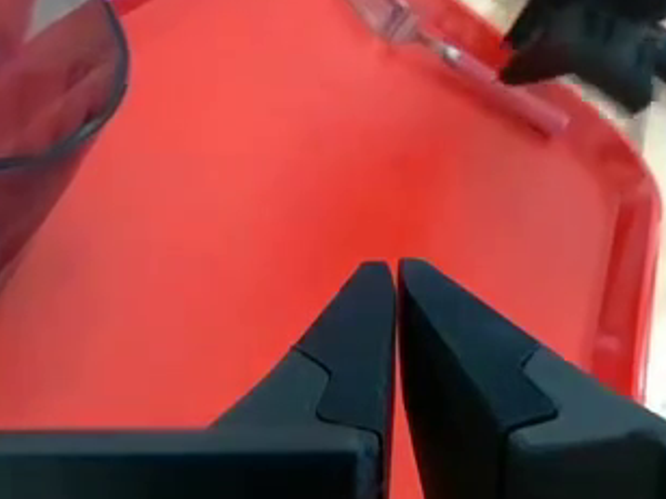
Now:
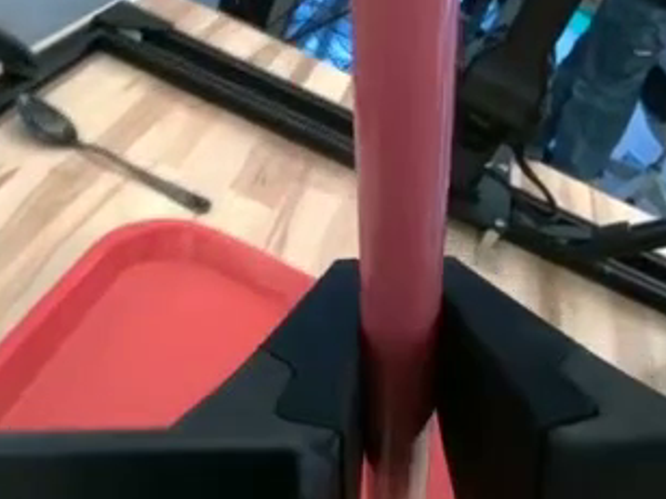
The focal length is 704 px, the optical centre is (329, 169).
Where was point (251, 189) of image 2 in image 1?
out of view
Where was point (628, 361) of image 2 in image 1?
out of view
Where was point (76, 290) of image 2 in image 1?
out of view
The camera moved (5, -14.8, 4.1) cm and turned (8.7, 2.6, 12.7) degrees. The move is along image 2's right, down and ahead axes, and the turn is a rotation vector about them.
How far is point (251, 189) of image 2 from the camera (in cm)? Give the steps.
Same point in image 1: out of view, so can't triangulate
Estimated depth ≈ 60.1 cm
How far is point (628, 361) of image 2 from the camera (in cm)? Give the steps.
Same point in image 1: out of view, so can't triangulate
Estimated depth ≈ 60.2 cm
